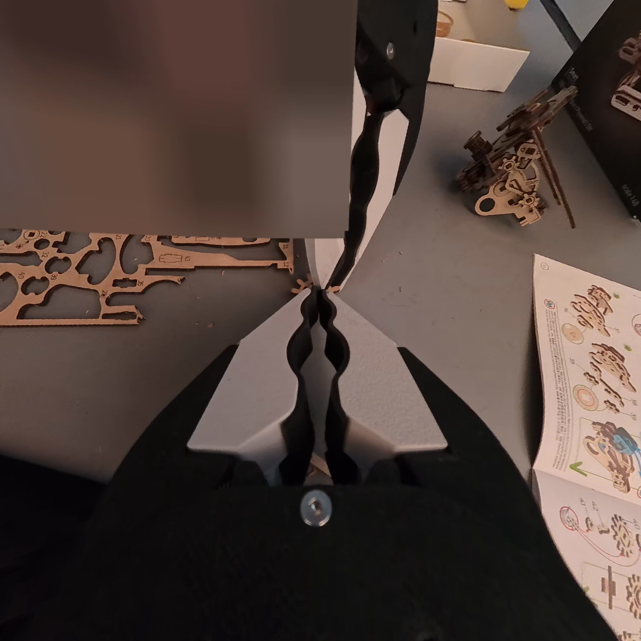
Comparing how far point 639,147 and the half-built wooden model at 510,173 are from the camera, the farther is point 639,147.
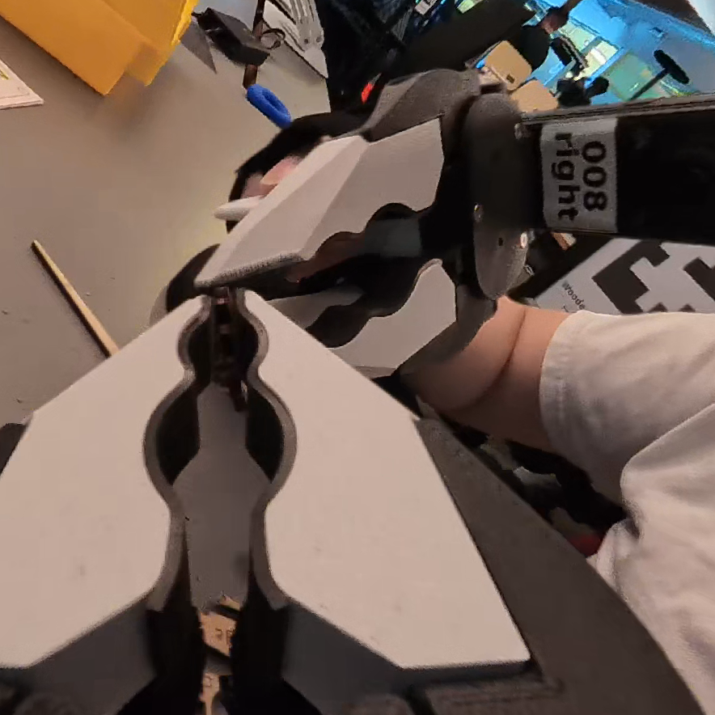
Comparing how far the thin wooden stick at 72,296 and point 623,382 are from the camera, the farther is point 623,382.
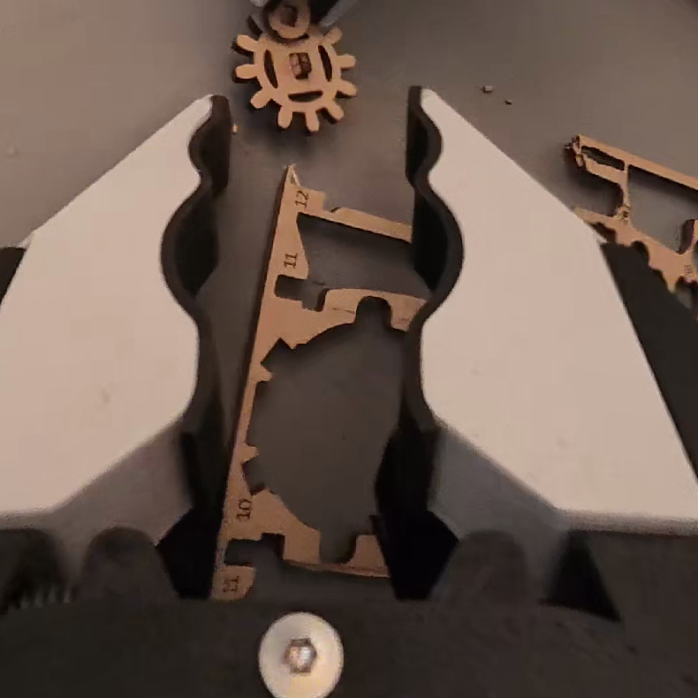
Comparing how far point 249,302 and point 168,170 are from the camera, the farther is point 249,302.
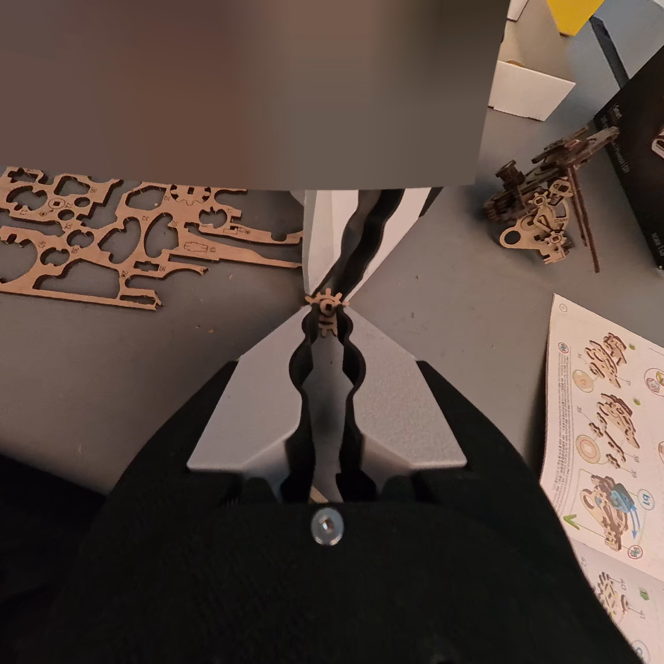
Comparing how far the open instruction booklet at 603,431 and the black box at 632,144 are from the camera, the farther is the black box.
